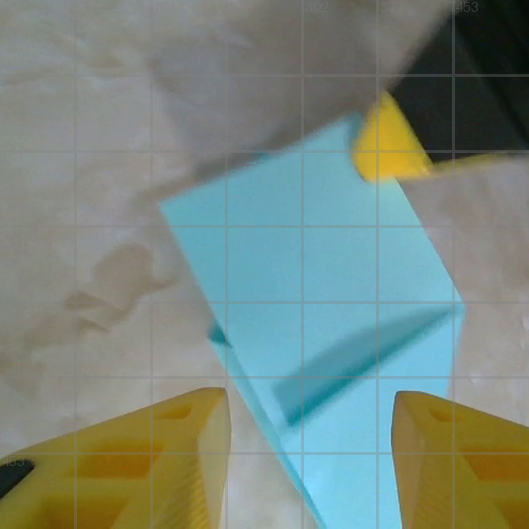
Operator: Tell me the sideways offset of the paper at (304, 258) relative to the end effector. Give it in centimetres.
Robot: 0.3cm to the left
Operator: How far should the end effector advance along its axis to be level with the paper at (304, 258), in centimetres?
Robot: Approximately 11.1cm
